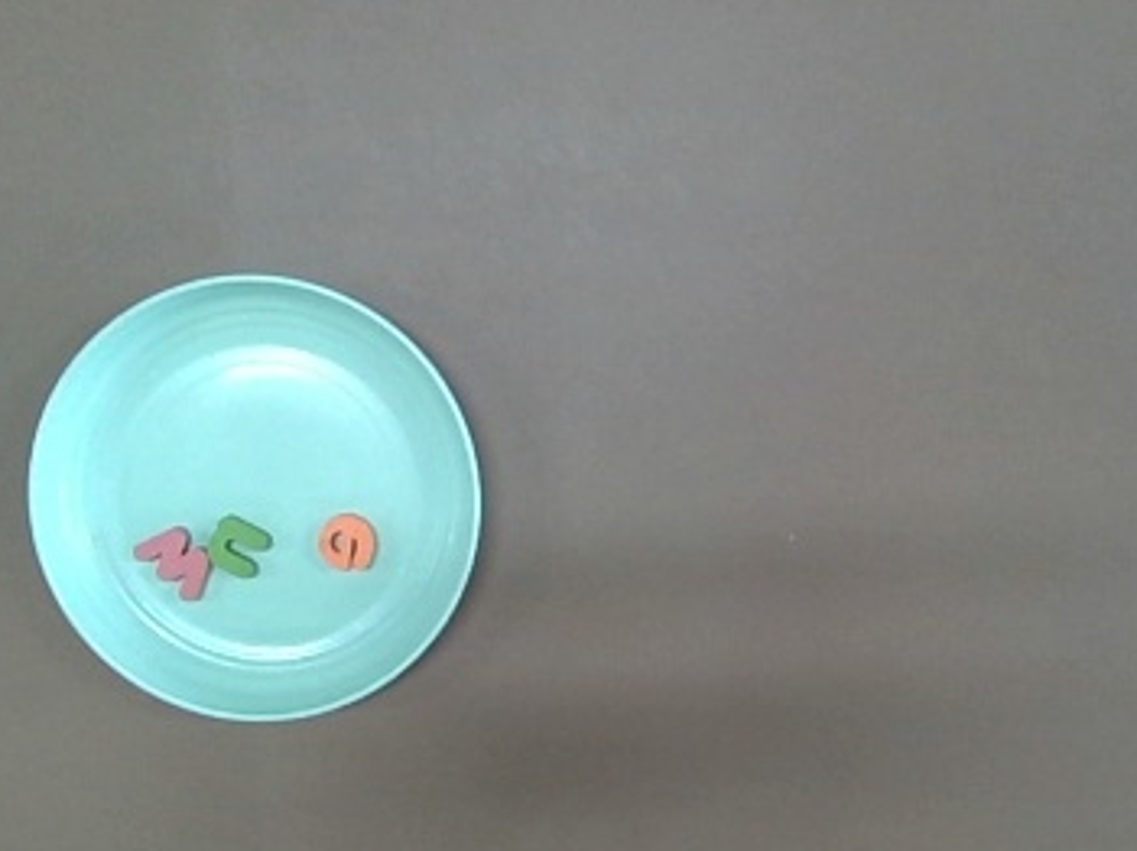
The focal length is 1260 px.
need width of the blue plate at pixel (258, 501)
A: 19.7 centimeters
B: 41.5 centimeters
A
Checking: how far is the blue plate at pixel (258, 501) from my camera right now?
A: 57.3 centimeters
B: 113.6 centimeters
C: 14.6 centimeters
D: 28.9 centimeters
A
